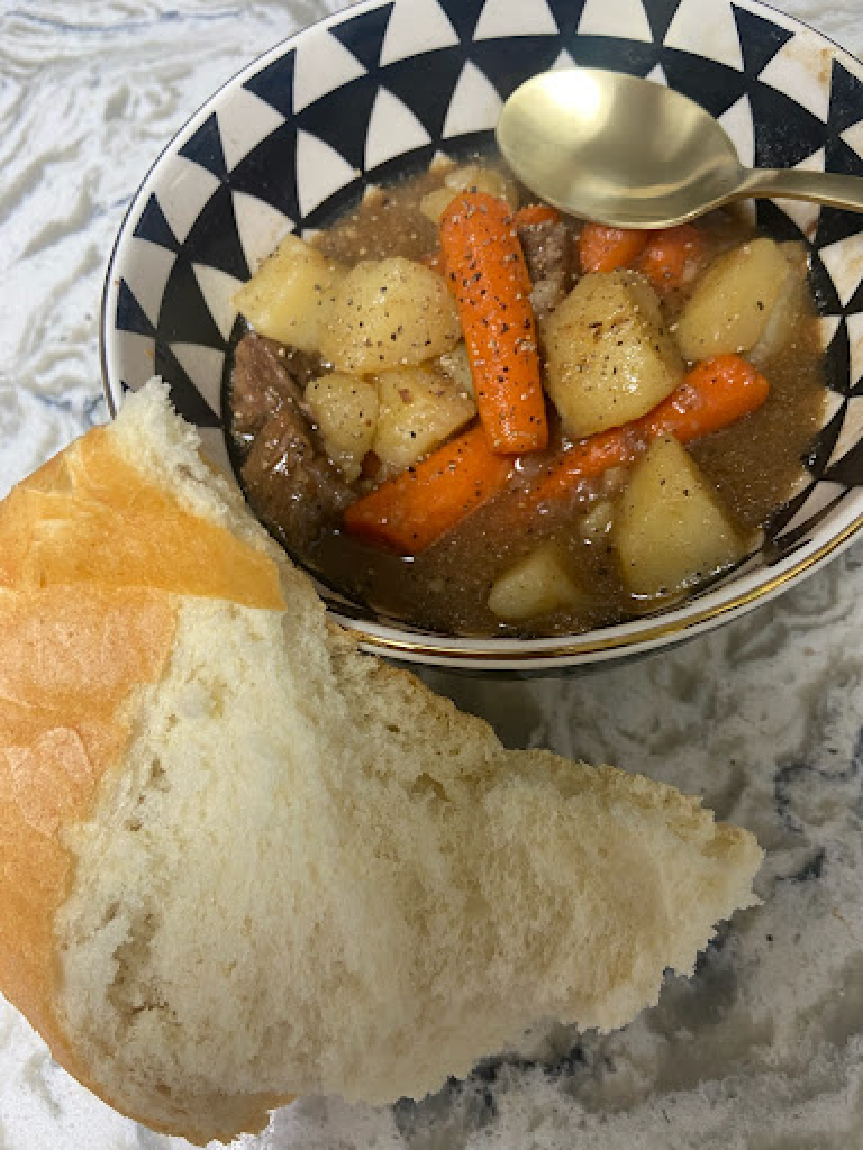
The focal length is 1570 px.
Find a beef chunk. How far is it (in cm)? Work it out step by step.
Pixel: (284, 445)
Opposite edges: (252, 335), (309, 544)
Apparent size = √((309 - 252)² + (544 - 335)²) = 217 px
Actual size ≈ 4.5 cm
Distance = focal length · actual size / apparent size = 1570 · 4.5 / 217 = 32.6 cm
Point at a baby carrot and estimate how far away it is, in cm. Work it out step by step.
Pixel: (495, 320)
Opposite edges: (470, 192), (522, 450)
Apparent size = √((522 - 470)² + (450 - 192)²) = 263 px
Actual size ≈ 5.5 cm
Distance = focal length · actual size / apparent size = 1570 · 5.5 / 263 = 32.8 cm
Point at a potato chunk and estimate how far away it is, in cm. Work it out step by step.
Pixel: (607, 353)
Opposite edges: (592, 434), (621, 272)
Apparent size = √((621 - 592)² + (434 - 272)²) = 165 px
Actual size ≈ 3.4 cm
Distance = focal length · actual size / apparent size = 1570 · 3.4 / 165 = 32.4 cm
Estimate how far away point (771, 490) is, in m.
0.313
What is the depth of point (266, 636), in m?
0.257
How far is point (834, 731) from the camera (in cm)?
31.1
